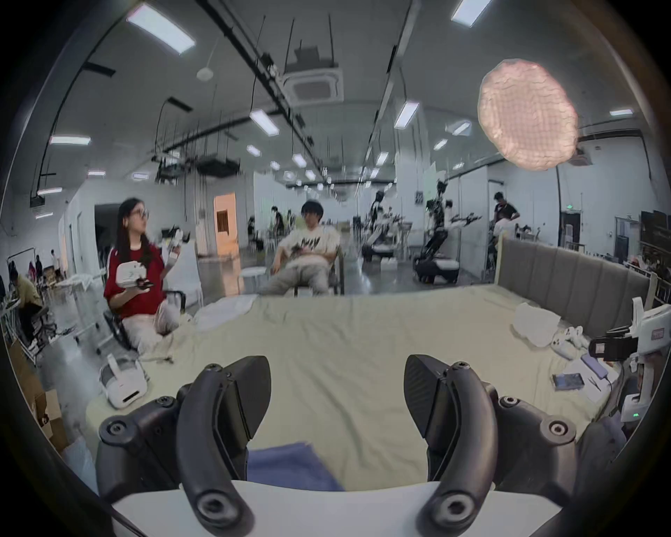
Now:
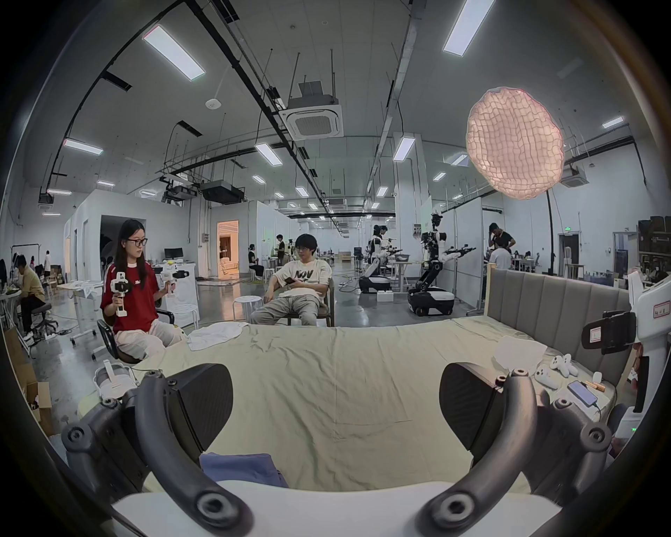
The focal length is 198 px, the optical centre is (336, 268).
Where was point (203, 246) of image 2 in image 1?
[200, 223]
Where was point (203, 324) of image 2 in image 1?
[208, 301]
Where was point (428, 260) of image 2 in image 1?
[434, 228]
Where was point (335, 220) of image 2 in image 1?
[333, 189]
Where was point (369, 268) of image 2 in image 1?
[372, 236]
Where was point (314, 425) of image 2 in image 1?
[348, 402]
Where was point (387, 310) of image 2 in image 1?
[391, 278]
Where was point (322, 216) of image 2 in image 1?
[320, 185]
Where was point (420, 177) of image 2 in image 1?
[422, 144]
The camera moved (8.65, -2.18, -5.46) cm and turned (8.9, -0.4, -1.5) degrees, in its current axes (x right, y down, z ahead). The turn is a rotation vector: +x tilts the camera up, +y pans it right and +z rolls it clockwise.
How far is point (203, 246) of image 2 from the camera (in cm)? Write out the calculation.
Match in image 1: (200, 223)
Lens distortion: too large to triangulate
Estimated depth: about 648.7 cm
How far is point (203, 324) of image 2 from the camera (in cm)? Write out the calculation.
Match in image 1: (208, 301)
Lens distortion: too large to triangulate
Estimated depth: about 236.0 cm
